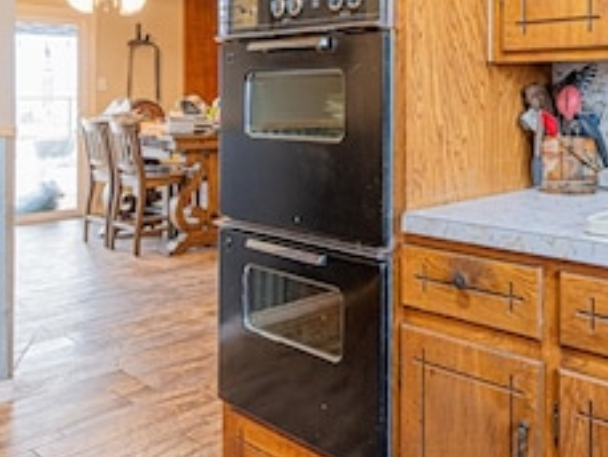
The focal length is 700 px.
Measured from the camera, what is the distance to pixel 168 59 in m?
8.45

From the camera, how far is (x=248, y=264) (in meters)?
2.09

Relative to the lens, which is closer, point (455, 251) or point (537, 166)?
point (455, 251)

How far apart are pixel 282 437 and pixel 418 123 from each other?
0.96m

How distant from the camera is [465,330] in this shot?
5.06 feet

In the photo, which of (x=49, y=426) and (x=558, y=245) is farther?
(x=49, y=426)

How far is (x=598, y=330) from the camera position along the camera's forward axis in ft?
4.18

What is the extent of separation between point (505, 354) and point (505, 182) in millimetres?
600

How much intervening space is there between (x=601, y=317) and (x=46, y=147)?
7.24m

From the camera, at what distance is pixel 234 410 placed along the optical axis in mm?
2270

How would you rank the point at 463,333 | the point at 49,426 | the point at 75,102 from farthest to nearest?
the point at 75,102 → the point at 49,426 → the point at 463,333

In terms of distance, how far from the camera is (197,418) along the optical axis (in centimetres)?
305

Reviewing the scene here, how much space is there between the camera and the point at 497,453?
1501mm

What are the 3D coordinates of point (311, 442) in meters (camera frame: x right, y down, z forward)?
(0.05, 0.52, 1.96)

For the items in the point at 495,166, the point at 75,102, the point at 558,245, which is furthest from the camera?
the point at 75,102

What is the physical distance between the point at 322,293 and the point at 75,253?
15.0 ft

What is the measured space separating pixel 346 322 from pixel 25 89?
6633mm

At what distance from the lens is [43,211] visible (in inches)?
305

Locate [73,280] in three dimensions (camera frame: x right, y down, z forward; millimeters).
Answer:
(-1411, 277, 5302)

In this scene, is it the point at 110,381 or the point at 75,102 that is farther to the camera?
the point at 75,102

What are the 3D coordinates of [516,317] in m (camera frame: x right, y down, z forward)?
(0.44, 0.18, 1.42)

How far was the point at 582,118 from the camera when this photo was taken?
1.83 metres

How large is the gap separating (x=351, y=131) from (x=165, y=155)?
472 cm
